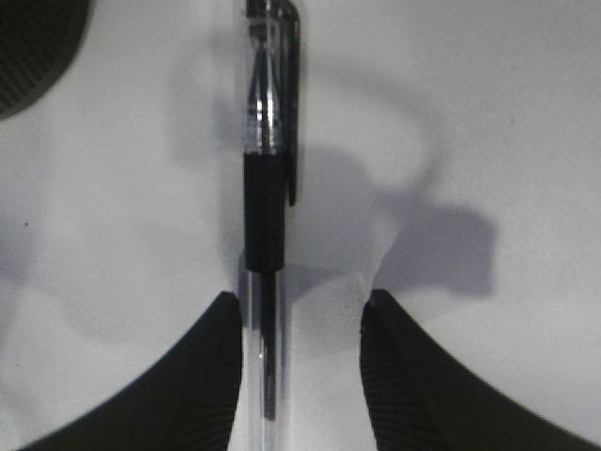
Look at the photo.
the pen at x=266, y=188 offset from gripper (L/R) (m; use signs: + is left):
0.008
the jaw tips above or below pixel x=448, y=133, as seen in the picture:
below
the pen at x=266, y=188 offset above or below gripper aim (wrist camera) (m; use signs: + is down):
-0.031
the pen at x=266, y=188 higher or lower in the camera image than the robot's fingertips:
higher
